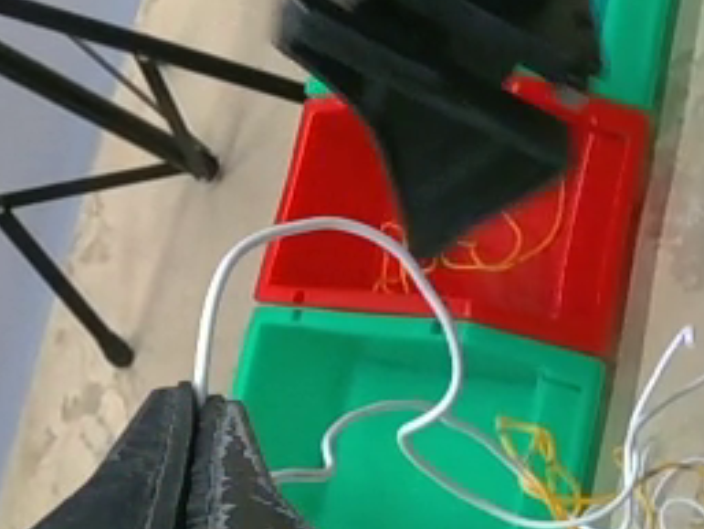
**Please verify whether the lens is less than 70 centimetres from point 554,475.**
yes

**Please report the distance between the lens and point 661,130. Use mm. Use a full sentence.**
Seen from the camera, point 661,130 lies at a depth of 546 millimetres.

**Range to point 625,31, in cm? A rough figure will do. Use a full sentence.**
The camera is separated from point 625,31 by 53 centimetres.

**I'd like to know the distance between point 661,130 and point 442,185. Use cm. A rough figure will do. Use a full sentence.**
Point 442,185 lies at a distance from point 661,130 of about 23 centimetres.

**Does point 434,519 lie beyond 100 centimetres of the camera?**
no

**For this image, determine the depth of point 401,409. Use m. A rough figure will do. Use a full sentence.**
In this image, the depth of point 401,409 is roughly 0.59 metres.

